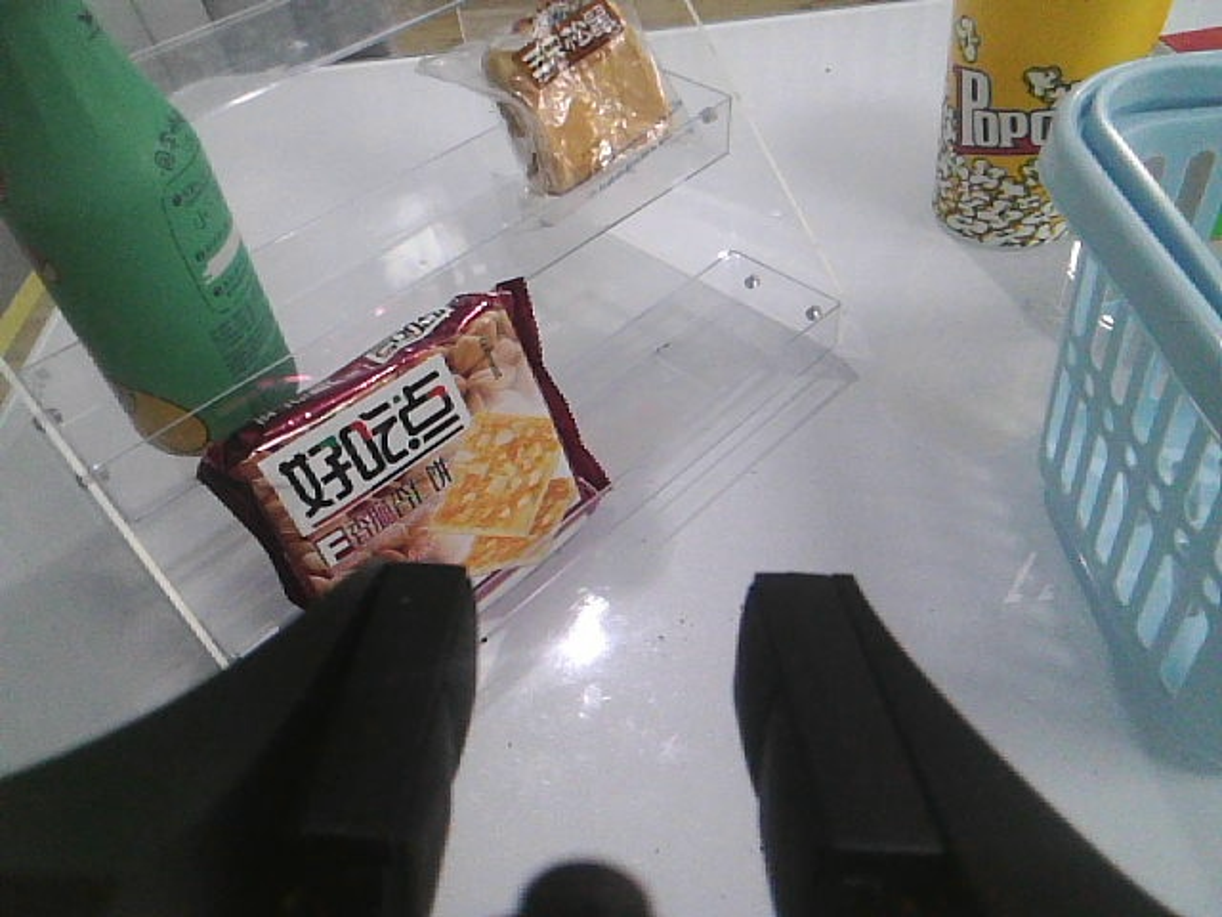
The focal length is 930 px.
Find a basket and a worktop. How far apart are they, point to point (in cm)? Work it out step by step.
Basket: at (1144, 383), depth ≈ 32.1 cm
Worktop: at (898, 438), depth ≈ 47.7 cm
Offset across the image ≈ 4.2 cm
Depth offset = 47.7 - 32.1 = 15.6 cm
Total distance = √(offset across the image² + depth offset²) = √(4.2² + 15.6²) = 16.2 cm
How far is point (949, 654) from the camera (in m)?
0.39
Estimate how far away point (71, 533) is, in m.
0.48
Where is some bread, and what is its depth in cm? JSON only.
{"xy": [577, 85], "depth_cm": 43.5}
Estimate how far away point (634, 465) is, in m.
0.48
